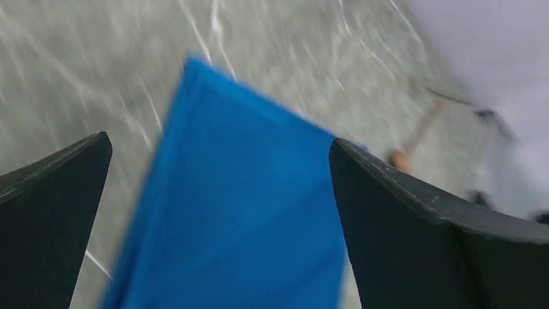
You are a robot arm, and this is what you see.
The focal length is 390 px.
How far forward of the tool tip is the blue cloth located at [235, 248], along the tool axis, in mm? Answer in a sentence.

The blue cloth located at [235, 248] lies ahead of the gripper tips, along the gripper axis, by 37 millimeters.

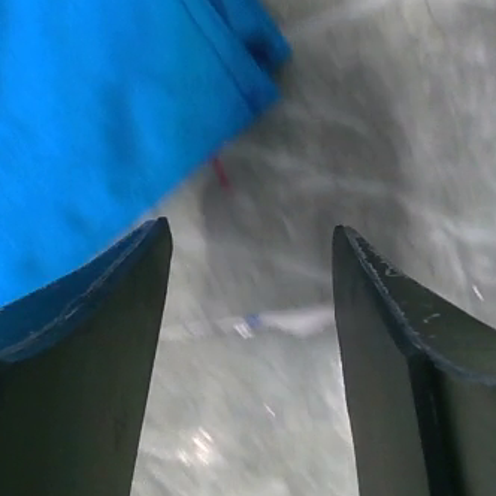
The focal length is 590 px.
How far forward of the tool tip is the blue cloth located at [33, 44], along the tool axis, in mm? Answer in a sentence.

The blue cloth located at [33, 44] lies ahead of the gripper tips, along the gripper axis, by 64 millimeters.

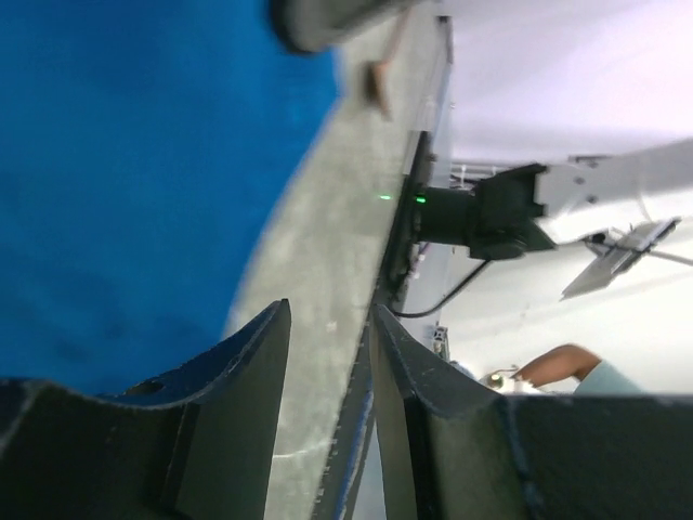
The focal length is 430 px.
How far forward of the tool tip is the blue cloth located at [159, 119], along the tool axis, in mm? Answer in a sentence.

The blue cloth located at [159, 119] lies ahead of the gripper tips, along the gripper axis, by 35 millimeters.

